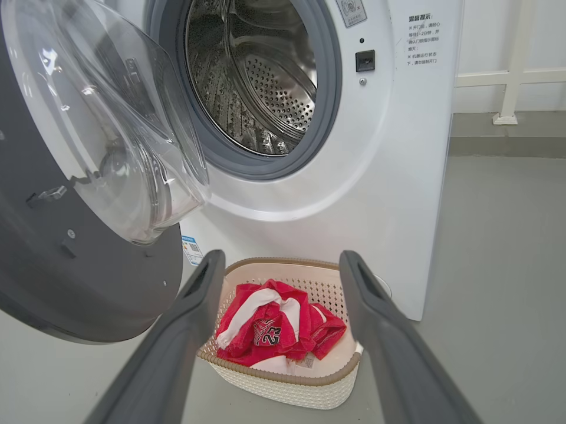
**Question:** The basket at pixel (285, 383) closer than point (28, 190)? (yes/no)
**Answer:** No

